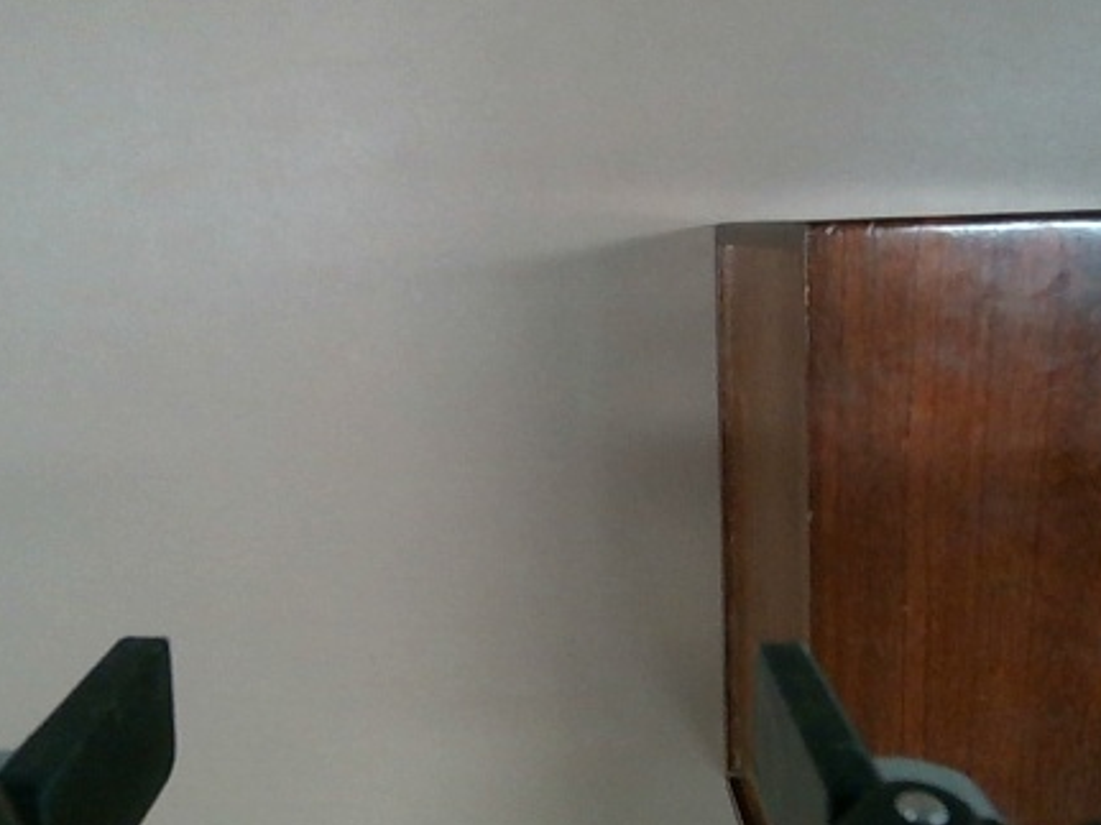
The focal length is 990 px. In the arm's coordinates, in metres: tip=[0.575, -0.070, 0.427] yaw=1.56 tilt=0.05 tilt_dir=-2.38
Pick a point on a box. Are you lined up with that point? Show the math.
Box: at (1079, 542)
Going straight down, the gripper lands at: (533, 385)
Offset right in the picture ≈ 0.217 m
Offset up in the picture ≈ -0.040 m
Picture right, in the arm's axes = (cos(yaw), sin(yaw)) = (cos(1.56), sin(1.56)) = (0.011, 1.000)
Picture up, in the arm's axes = (-sin(yaw), cos(yaw)) = (-1.000, 0.011)
Move = offset right × picture right + offset up × picture up = 0.217 × (0.011, 1.000) + (-0.040) × (-1.000, 0.011) = (0.042, 0.217) m
Target = tip + move = (0.575, -0.070) + (0.042, 0.217) = (0.617, 0.147) m
Length of the move = √(0.042² + 0.217²) = 0.221 m
Lined up (within 0.02 m)? 0.221 ≥ 0.02, so no
